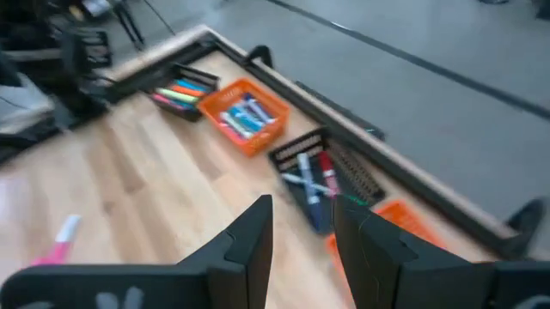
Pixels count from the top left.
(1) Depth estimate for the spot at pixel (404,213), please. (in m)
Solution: Approx. 0.341 m.
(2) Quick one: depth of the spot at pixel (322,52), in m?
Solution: Approx. 2.110 m.
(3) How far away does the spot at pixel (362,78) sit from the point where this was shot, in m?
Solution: Approx. 1.865 m.
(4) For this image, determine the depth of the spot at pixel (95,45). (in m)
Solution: Approx. 0.404 m.
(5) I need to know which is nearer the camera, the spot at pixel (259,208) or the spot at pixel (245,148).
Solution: The spot at pixel (259,208).
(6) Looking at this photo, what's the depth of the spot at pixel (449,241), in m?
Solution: Approx. 0.361 m.
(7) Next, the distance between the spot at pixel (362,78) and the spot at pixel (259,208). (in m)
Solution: Approx. 1.942 m.
